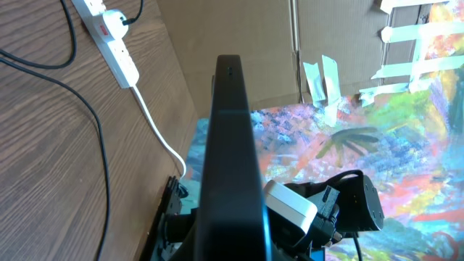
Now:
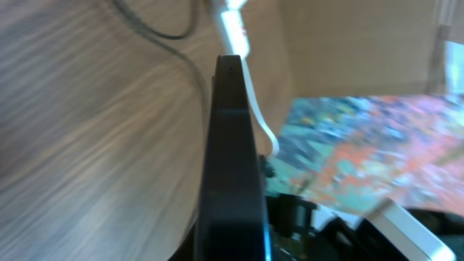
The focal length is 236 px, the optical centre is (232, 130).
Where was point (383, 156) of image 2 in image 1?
[281, 159]
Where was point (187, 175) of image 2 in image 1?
[84, 210]
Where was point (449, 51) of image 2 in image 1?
[305, 69]
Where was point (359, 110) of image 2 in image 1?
[256, 123]
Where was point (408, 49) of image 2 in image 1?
[279, 69]
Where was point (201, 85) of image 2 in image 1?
[90, 113]
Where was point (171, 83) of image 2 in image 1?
[51, 114]
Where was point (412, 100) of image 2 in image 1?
[291, 109]
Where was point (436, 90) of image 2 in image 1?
[305, 99]
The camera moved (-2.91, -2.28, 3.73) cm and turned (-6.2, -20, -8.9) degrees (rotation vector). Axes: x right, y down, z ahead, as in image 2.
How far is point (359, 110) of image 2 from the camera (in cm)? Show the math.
In image 1: (256, 123)
Lens distortion: small
Without the rotation = (256, 123) rotated by (6.2, 20, 8.9) degrees = (350, 106)
Parallax in x = 350 - 359 = -9 px, too small to triangulate
Estimated depth ~ 92.1 cm
